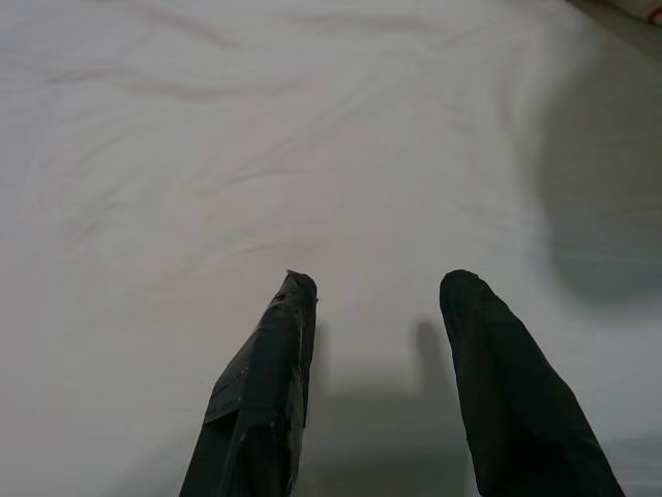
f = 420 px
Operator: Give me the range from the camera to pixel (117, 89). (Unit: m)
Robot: 0.262 m
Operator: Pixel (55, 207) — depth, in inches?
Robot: 8.3 in
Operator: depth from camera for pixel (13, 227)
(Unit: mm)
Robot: 209 mm
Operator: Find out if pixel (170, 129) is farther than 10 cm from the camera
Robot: Yes
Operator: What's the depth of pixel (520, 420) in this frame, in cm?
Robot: 6.4 cm
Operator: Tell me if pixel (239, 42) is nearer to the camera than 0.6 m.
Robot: Yes
